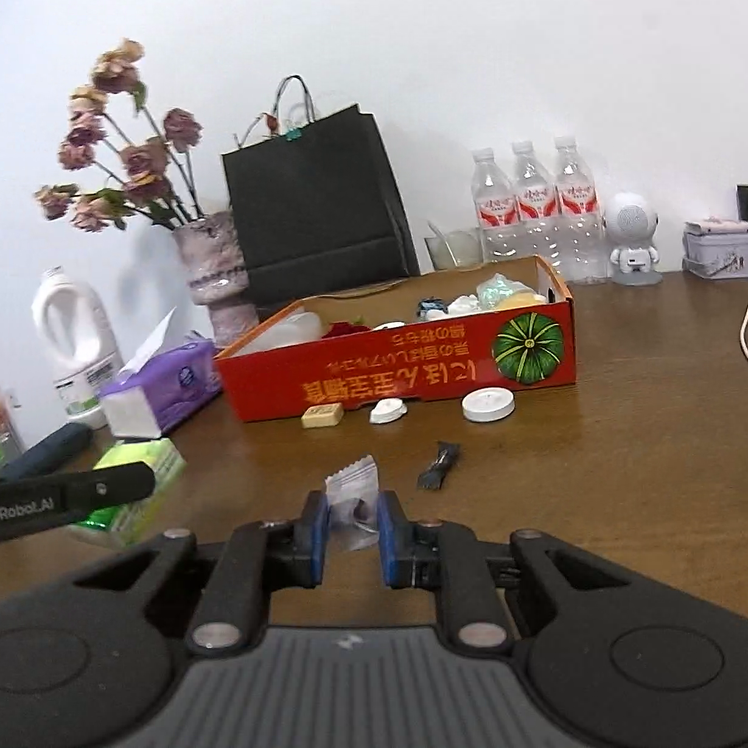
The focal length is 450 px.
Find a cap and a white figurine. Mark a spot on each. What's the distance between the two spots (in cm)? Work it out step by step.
Cap: pixel (483, 406), depth ≈ 33.4 cm
White figurine: pixel (629, 219), depth ≈ 51.9 cm
Offset in the image plane ≈ 38.8 cm
Depth offset = 51.9 - 33.4 = 18.5 cm
Distance = √(offset in the image plane² + depth offset²) = √(38.8² + 18.5²) = 43.0 cm
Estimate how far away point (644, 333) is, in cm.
39.4
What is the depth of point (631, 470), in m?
0.23
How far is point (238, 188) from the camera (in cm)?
65.1
